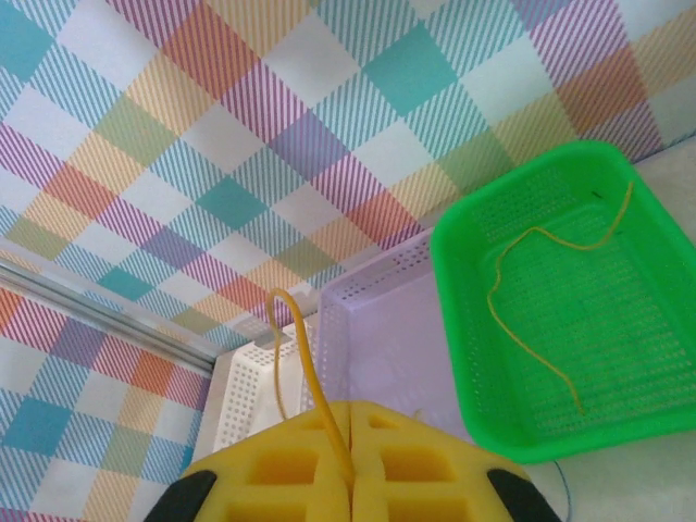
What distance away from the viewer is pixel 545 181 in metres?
0.592

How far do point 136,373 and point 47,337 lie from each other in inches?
7.79

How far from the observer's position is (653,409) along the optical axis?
43.3 centimetres

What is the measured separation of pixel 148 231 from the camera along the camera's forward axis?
758mm

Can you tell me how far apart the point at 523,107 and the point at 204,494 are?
0.610 m

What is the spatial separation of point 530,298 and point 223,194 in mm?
489

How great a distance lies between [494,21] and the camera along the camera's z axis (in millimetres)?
482

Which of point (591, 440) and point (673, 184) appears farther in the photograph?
point (673, 184)

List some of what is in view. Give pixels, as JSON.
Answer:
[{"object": "yellow-olive cable", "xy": [303, 346]}]

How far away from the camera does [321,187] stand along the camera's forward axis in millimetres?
673

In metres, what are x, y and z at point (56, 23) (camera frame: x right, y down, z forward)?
(-0.337, -0.281, 0.497)

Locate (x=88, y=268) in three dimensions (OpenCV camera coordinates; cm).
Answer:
(-50.4, 1.1, 84.1)

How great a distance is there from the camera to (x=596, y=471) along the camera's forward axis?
442 millimetres

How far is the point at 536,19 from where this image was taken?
47.9 centimetres

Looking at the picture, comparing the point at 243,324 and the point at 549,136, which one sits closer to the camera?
the point at 549,136

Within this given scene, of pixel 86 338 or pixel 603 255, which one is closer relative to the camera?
pixel 603 255

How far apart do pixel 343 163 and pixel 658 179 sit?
427mm

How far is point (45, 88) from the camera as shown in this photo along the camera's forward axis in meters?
0.558
